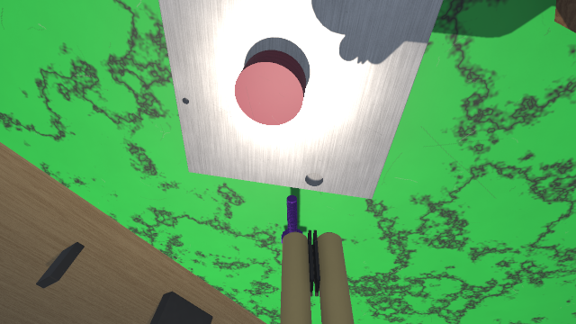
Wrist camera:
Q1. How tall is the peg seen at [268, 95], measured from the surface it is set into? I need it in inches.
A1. 0.8 inches

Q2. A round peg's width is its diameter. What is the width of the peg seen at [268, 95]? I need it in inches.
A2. 1.8 inches

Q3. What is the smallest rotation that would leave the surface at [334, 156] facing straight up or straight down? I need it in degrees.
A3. 0 degrees

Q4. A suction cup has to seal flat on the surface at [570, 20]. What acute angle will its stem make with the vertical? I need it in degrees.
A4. 90 degrees

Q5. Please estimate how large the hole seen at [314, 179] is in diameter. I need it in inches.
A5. 0.6 inches

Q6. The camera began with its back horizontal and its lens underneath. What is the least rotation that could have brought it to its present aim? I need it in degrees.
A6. 40 degrees

